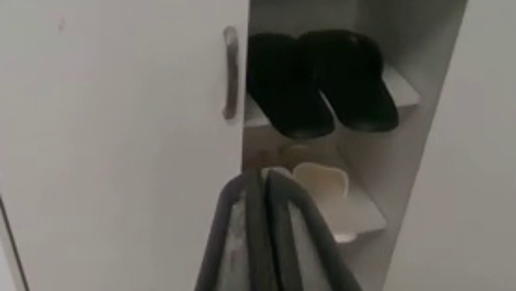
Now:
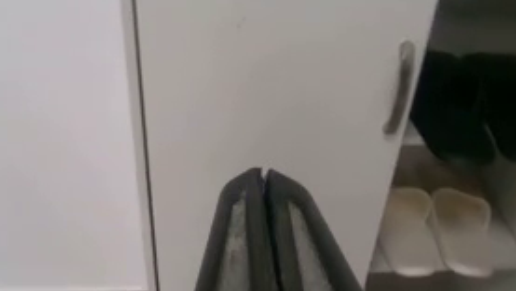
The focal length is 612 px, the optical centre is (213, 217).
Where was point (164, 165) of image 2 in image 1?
[10, 177]
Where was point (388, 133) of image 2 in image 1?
[228, 118]
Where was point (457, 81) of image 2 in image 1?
[295, 60]
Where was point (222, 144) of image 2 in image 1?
[66, 149]
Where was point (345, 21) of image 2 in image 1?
[165, 14]
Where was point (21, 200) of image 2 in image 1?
out of view
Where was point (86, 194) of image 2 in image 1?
out of view
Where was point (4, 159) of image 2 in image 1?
out of view
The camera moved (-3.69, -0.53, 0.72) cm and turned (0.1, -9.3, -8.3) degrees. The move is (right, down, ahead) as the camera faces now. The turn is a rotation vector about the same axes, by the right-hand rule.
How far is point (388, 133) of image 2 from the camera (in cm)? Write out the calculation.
Same point in image 1: (228, 118)
Lens distortion: small
Corrected for the turn = (228, 118) rotated by (-0.1, 9.3, 8.3) degrees = (343, 128)
Disparity in x = 343 - 388 = -45 px
Pixels from centre = 343 - 213 = 130 px
Depth = (focal length * move right - pixels from centre * move ahead) / disparity = (612 * (-3.69) - 130 * 0.72) / (-45) = (-2258.28 - 93.6) / (-45) = -2351.88 / (-45) = 52.3 cm
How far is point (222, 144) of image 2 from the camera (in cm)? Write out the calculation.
Same point in image 1: (66, 149)
Lens distortion: small
Corrected for the turn = (66, 149) rotated by (-0.1, 9.3, 8.3) degrees = (179, 139)
Disparity in x = 179 - 222 = -43 px
Pixels from centre = 179 - 213 = -34 px
Depth = (focal length * move right - pixels from centre * move ahead) / disparity = (612 * (-3.69) - (-34) * 0.72) / (-43) = (-2258.28 - (-24.48)) / (-43) = -2233.8 / (-43) = 51.9 cm
